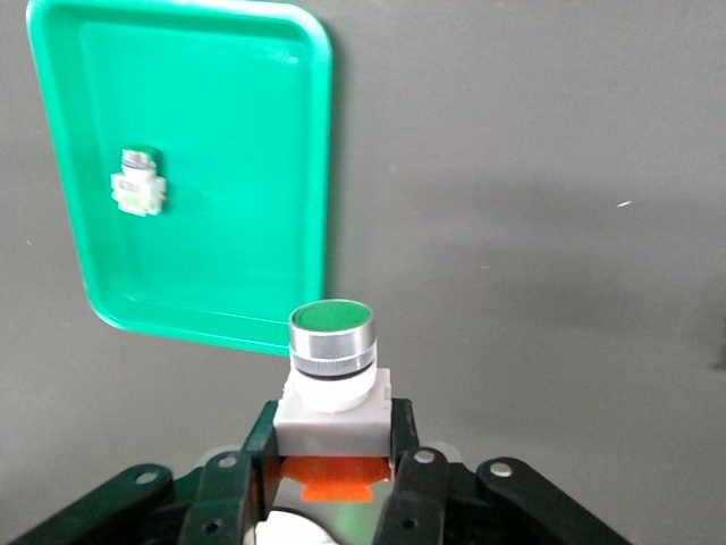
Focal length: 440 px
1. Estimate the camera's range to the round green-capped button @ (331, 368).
Approx. 5.2 inches.
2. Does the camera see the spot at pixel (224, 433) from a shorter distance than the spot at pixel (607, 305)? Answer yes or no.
No.
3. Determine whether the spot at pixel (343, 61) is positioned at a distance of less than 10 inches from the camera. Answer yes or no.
No.
